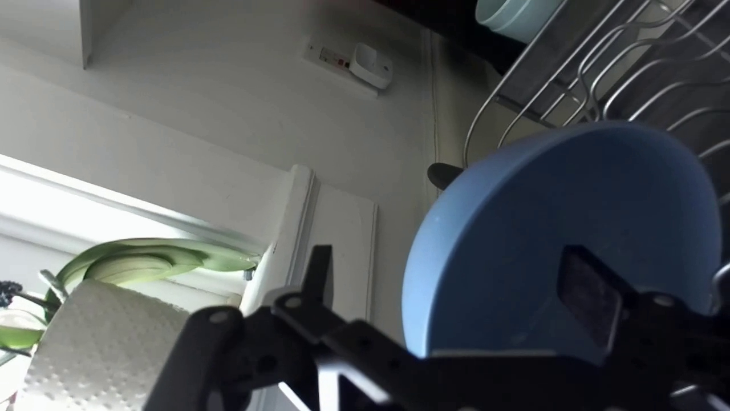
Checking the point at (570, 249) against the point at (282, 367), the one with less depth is the point at (282, 367).
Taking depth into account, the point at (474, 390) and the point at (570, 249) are 9.5 centimetres apart.
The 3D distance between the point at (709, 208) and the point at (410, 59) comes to 55.5 centimetres.
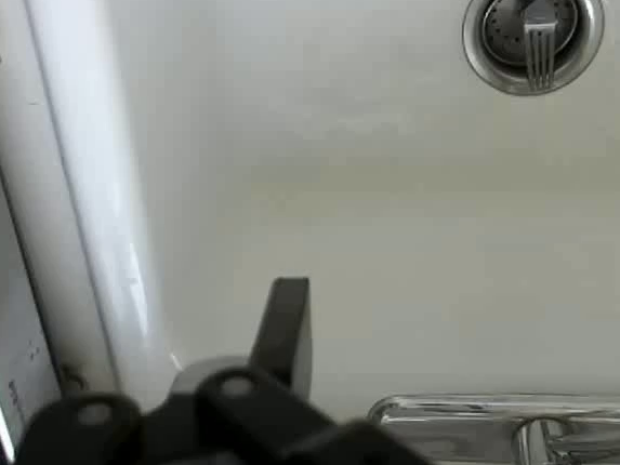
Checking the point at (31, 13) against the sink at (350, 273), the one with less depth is the point at (31, 13).
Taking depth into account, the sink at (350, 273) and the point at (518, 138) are 18.7 centimetres apart.
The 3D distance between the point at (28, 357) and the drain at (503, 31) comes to 42.6 centimetres.
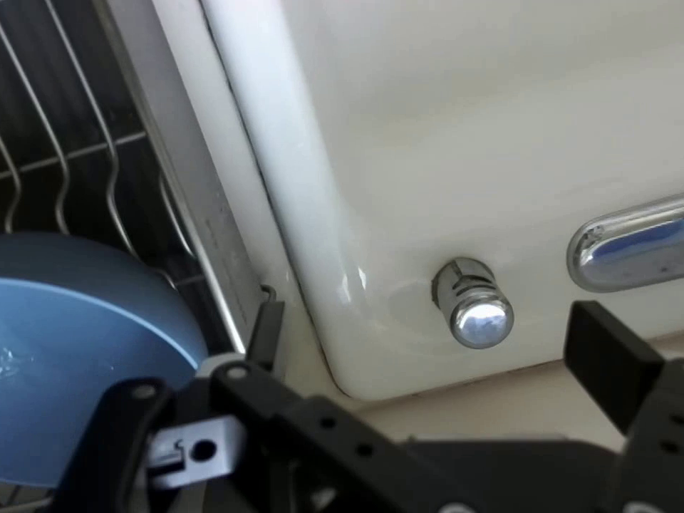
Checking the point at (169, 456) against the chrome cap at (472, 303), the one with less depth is the point at (169, 456).
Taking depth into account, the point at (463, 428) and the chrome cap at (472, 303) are 11.3 centimetres apart.
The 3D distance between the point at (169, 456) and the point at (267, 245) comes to 26.0 centimetres.
